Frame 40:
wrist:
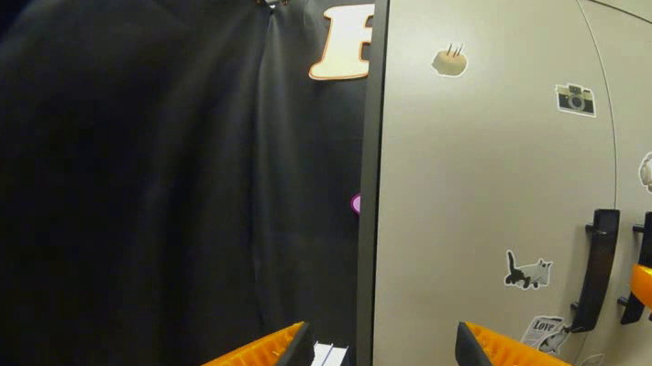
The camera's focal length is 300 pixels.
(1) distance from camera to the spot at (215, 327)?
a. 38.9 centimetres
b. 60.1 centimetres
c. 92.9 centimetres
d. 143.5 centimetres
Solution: b
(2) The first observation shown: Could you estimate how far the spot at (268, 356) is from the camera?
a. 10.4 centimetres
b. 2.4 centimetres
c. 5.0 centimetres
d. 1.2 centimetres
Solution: a
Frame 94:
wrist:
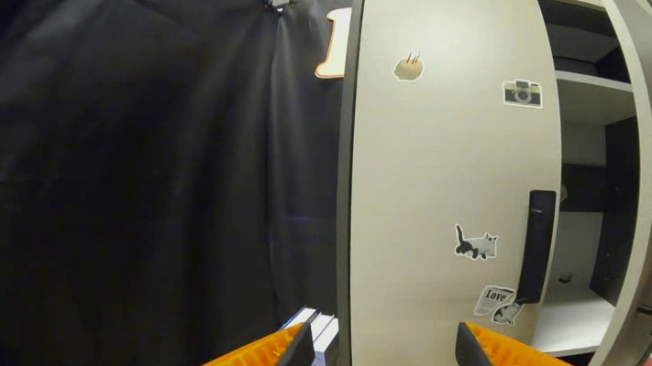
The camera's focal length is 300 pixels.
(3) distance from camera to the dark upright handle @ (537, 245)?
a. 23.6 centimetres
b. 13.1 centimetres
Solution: a
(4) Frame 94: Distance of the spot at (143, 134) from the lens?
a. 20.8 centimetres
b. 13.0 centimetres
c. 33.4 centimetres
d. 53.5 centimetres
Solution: d
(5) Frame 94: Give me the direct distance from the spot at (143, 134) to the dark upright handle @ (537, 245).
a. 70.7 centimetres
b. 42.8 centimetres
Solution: a
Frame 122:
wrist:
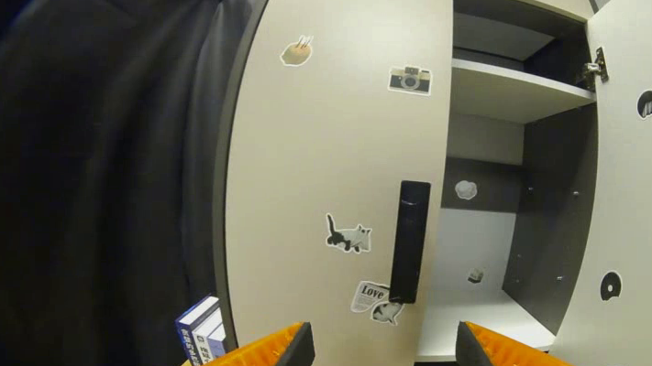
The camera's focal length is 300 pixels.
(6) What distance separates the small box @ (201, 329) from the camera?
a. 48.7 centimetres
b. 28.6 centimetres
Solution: a
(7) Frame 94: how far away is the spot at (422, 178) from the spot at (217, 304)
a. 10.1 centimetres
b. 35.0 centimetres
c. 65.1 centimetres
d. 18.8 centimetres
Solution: c
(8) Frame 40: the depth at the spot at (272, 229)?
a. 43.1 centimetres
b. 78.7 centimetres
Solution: b
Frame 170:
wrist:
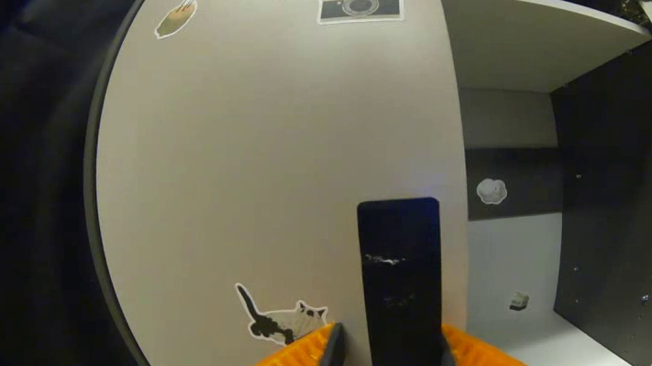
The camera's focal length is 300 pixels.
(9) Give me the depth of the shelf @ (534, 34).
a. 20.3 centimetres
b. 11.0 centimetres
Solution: a
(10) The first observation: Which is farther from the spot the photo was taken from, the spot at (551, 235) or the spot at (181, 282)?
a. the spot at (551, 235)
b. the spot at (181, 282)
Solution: b
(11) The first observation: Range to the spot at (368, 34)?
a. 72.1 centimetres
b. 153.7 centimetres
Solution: a
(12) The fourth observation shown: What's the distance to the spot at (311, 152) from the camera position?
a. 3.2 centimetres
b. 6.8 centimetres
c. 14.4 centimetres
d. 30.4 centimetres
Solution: c
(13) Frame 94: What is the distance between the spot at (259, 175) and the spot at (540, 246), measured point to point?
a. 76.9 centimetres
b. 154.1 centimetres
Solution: a
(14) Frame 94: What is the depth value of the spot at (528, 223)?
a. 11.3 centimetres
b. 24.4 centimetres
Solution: b
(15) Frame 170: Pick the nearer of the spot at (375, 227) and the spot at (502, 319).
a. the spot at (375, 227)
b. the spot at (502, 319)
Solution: a
